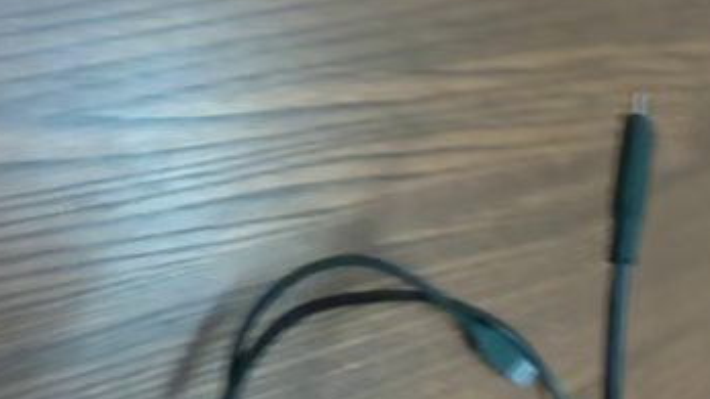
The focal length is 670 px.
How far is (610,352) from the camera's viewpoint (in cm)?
33.4

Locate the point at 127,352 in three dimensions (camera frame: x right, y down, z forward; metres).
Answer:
(-0.080, 0.055, 0.246)

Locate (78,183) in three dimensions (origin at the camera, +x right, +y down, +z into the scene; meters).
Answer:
(-0.094, -0.005, 0.244)

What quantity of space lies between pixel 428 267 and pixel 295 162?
74 millimetres

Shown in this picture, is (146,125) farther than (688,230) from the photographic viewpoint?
No

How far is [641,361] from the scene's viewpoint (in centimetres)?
34.3

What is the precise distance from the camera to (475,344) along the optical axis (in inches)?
11.89

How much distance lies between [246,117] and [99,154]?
0.177 ft

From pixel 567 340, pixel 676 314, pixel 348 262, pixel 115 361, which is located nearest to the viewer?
pixel 115 361

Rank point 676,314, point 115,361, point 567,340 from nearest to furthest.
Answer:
point 115,361 → point 567,340 → point 676,314

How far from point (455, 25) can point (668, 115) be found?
144 mm

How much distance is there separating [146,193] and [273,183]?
47 millimetres

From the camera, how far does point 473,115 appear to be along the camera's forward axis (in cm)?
30.9

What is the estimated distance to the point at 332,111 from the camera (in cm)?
28.2

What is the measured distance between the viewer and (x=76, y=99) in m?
0.246

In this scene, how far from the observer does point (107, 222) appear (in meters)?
0.247

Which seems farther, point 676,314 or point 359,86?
point 676,314

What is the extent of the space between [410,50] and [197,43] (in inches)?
3.55

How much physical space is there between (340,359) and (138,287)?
8.4cm

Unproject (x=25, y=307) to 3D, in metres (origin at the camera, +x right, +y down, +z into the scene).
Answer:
(-0.109, 0.037, 0.235)

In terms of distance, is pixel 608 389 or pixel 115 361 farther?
pixel 608 389

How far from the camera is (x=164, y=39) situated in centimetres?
25.9

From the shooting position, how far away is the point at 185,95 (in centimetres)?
26.0
